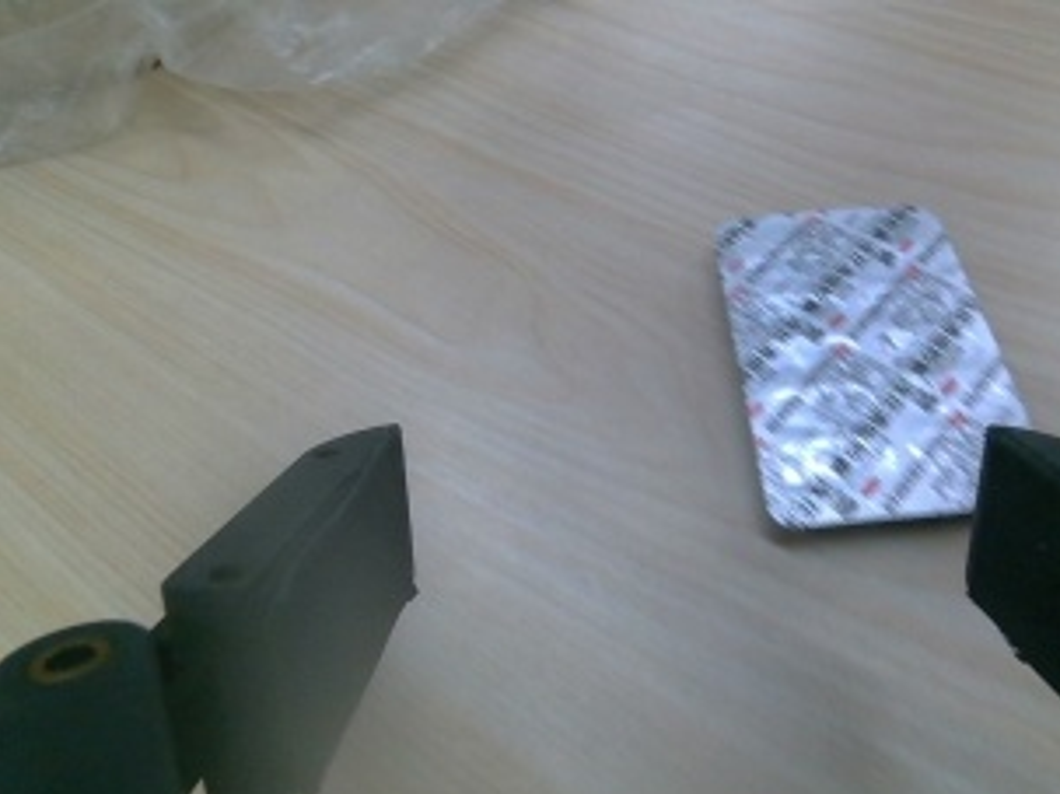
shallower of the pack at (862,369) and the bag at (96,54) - The pack.
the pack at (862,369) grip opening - 0.058 metres.
